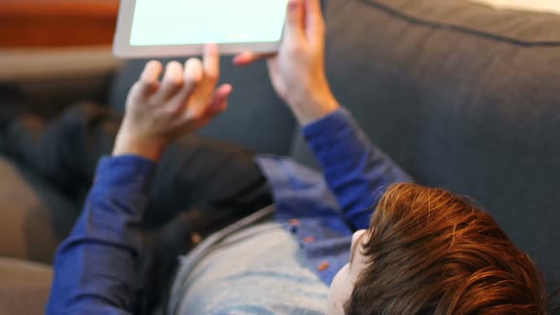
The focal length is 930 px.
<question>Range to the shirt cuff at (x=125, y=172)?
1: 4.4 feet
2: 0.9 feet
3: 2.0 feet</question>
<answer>1</answer>
